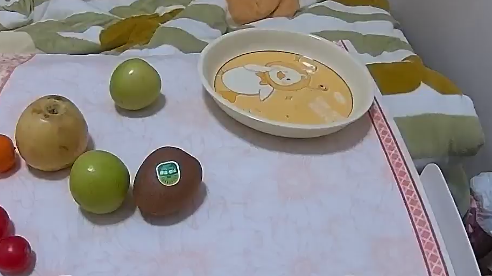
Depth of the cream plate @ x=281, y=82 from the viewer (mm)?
That's 460 millimetres.
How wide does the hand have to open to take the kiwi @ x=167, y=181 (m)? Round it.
0.05 metres wide.
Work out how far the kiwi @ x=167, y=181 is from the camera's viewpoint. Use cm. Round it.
Depth: 32 centimetres.
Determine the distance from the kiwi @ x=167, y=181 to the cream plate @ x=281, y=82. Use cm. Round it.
Approximately 22 centimetres.
